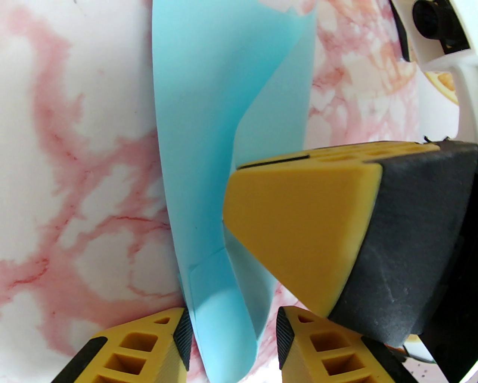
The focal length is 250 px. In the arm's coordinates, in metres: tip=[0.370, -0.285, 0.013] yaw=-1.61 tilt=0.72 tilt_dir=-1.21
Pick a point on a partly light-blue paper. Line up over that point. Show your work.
Partly light-blue paper: pixel (233, 63)
Going straight down, the gripper lands at: (206, 301)
Gap right in the image ~ 0.007 m
Gap up in the image ~ 0.091 m
Image right, in the arm's axes = (cos(yaw), sin(yaw)) = (cos(-1.61), sin(-1.61)) = (-0.039, -0.999)
Image up, in the arm's axes = (-sin(yaw), cos(yaw)) = (0.999, -0.039)
Move = gap right * image right + gap up * image up = 0.007 * (-0.039, -0.999) + 0.091 * (0.999, -0.039) = (0.091, -0.011) m
Goal = tip + move = (0.370, -0.285) + (0.091, -0.011) = (0.461, -0.296) m
Distance to move = sqrt(0.091**2 + (-0.011)**2) = 0.092 m
Lined up before the move (within 0.02 m)? 0.092 >= 0.02, so no
